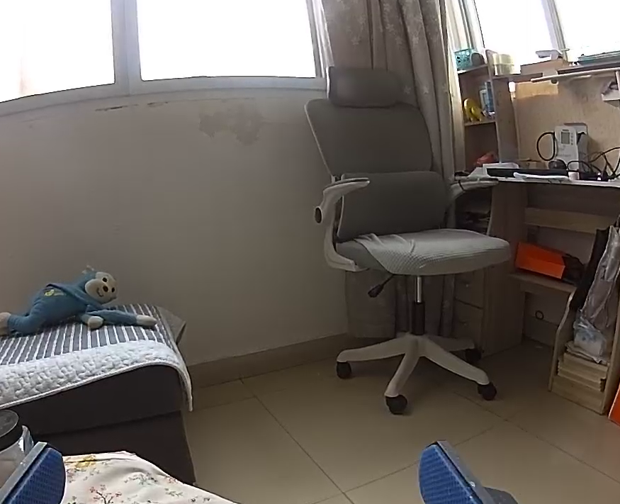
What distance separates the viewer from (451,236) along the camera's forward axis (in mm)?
1387

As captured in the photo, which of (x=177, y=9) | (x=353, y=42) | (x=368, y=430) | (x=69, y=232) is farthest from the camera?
(x=353, y=42)

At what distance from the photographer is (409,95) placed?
1659 mm

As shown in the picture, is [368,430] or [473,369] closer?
[368,430]

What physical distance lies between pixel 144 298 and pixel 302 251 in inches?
23.43

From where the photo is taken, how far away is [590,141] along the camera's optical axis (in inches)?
55.86

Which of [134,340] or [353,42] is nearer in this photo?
[134,340]

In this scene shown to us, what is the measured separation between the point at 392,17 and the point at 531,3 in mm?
686

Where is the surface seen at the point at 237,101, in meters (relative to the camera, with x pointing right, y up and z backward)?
(-0.236, 0.535, -1.470)

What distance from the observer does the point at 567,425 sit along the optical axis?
107.3 cm

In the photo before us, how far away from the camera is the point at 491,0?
70.19 inches

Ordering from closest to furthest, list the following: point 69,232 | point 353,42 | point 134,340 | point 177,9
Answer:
point 134,340
point 69,232
point 177,9
point 353,42

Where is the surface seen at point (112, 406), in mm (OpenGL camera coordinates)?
(-385, -297, -756)

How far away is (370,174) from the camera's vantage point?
1.515 metres

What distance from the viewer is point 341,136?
150.4 cm

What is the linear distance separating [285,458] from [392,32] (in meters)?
1.566

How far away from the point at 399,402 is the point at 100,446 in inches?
33.58

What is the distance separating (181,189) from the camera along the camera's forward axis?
1406mm

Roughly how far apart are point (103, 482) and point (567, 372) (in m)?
1.372

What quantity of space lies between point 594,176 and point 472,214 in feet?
1.937

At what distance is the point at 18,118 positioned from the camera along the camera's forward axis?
1134 mm

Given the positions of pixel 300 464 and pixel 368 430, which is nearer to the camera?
pixel 300 464

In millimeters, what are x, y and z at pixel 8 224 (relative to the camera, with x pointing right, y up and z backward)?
(-936, 125, -1145)
